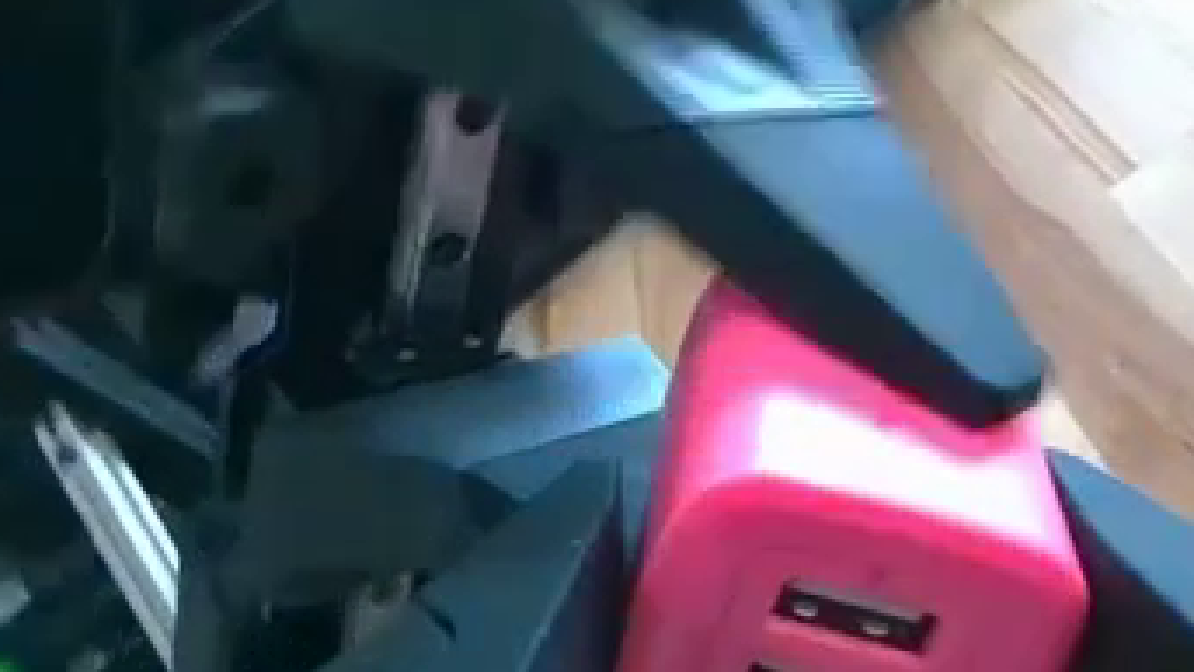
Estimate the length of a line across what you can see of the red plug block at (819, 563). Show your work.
Real size ≈ 3.3 cm
Edge pixels: (651, 518), (1077, 634)
Size in pixels = √((1077 − 651)² + (634 − 518)²) = 442 px
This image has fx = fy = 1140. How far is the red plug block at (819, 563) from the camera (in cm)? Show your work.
Distance = focal length × real size ÷ size in pixels = 1140 × 3.3 ÷ 442 = 8.5 cm
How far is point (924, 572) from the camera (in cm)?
8.3
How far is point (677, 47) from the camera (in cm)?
11.4
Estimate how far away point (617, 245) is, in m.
0.503
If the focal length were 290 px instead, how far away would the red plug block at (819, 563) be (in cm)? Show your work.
Distance = focal length × real size ÷ size in pixels = 290 × 3.3 ÷ 442 = 2.2 cm
